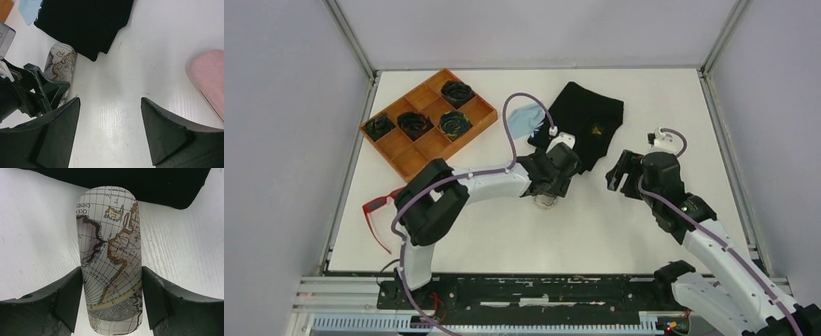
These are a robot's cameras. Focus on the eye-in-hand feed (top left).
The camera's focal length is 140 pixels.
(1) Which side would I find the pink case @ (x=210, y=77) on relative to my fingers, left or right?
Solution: right
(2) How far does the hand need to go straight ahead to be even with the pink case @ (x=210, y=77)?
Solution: about 4.9 cm
